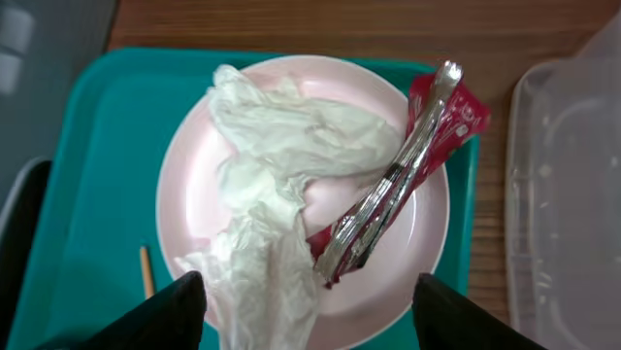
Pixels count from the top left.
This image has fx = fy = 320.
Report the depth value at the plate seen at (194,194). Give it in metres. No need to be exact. ~0.22m
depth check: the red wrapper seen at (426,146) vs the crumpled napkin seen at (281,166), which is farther the crumpled napkin
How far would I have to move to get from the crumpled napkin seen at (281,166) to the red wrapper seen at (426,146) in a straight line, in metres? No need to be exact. ~0.08m
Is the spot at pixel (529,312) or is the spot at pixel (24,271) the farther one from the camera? the spot at pixel (24,271)
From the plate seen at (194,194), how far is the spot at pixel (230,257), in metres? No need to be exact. ~0.06m
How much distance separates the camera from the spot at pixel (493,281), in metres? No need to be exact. ~0.19m
